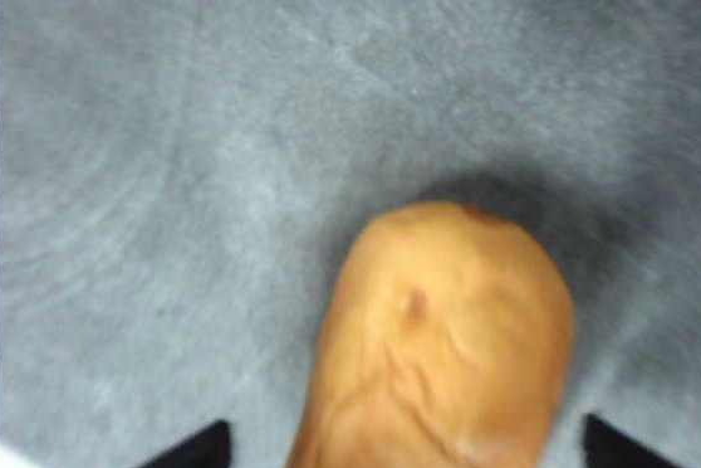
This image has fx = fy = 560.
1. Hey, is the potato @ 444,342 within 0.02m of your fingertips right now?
no
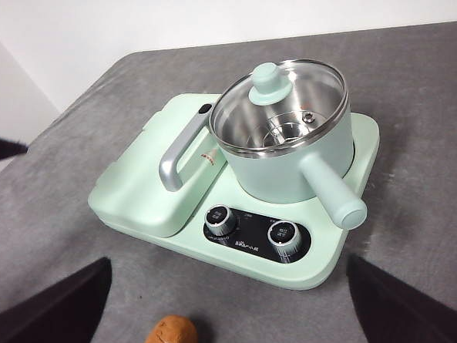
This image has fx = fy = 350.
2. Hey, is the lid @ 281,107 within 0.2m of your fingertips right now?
no
